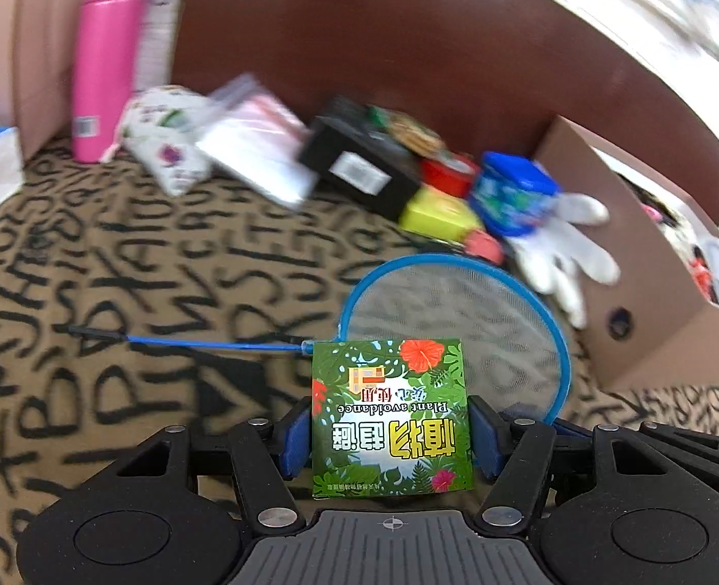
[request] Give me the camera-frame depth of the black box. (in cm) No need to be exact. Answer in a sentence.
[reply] In this image, the depth of the black box is roughly 28 centimetres.
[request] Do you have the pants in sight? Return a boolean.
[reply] False
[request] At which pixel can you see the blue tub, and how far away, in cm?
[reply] [515, 192], 28 centimetres
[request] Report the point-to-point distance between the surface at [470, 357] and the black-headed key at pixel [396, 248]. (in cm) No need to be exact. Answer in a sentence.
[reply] I can't spot any black-headed key.
